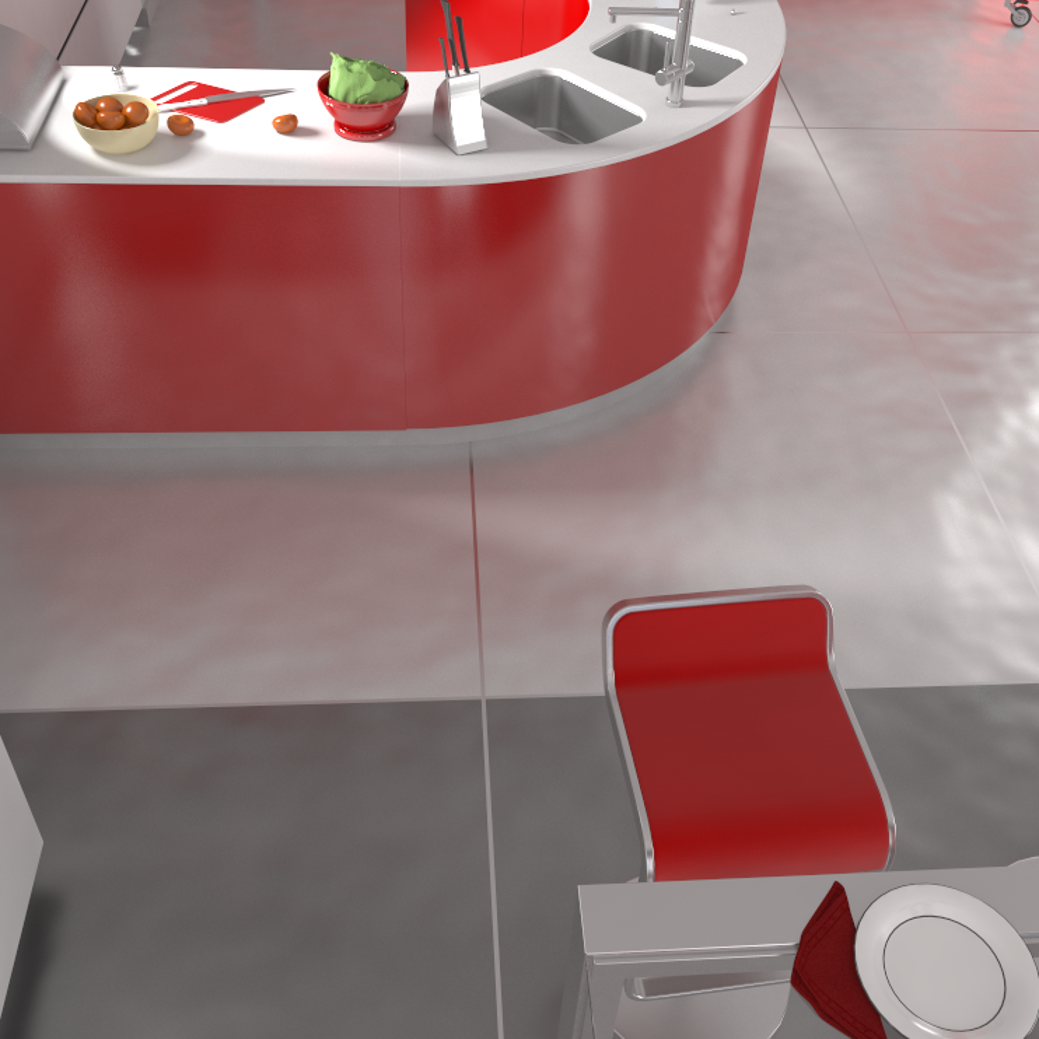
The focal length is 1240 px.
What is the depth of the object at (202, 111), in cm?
325.2
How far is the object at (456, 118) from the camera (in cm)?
311.1
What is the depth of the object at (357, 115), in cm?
315.8
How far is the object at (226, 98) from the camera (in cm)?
326.5
